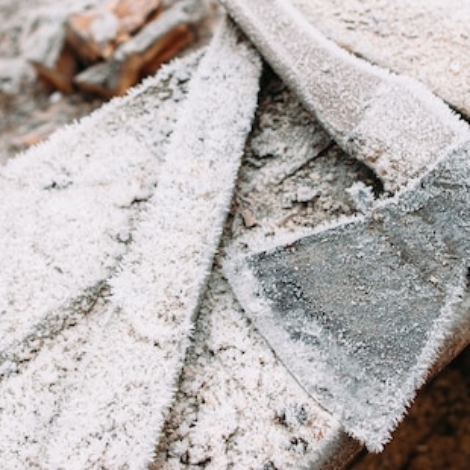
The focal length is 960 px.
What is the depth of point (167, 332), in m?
0.528
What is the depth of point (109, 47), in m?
0.895
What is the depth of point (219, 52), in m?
0.650
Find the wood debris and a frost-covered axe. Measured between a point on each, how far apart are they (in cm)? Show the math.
Wood debris: pixel (120, 41), depth ≈ 90.4 cm
Frost-covered axe: pixel (407, 235), depth ≈ 53.3 cm
Gap in the image plane ≈ 25.7 cm
Depth gap = 90.4 − 53.3 = 37.1 cm
Straight-line distance = √(gap in the image plane² + depth gap²) = √(25.7² + 37.1²) = 45.1 cm
